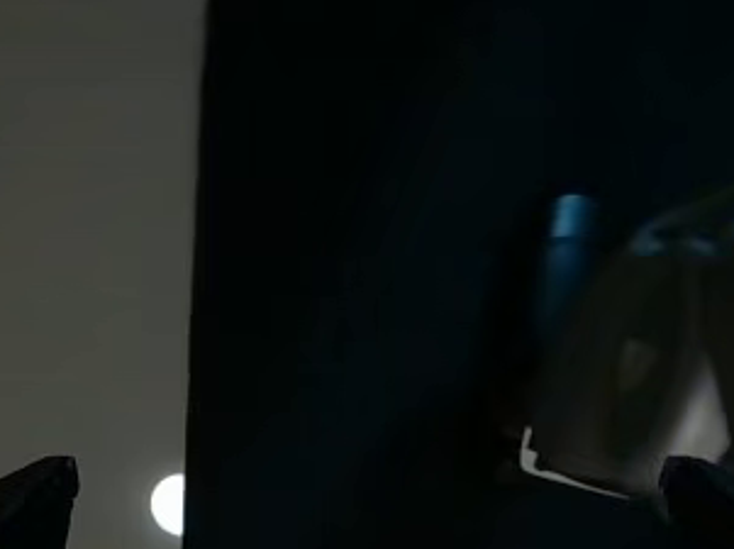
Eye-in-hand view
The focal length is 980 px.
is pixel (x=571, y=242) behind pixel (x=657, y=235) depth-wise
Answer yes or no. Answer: yes
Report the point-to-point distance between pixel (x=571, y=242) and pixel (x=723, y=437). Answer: approx. 0.362 metres
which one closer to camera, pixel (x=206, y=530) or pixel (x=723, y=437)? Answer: pixel (x=723, y=437)
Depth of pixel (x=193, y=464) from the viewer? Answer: approx. 0.658 metres
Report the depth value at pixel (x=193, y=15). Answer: approx. 0.622 metres
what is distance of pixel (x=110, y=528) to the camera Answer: approx. 0.660 metres
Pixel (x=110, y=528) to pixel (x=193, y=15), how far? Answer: approx. 0.347 metres
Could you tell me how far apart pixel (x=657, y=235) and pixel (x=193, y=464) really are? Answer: approx. 0.426 metres
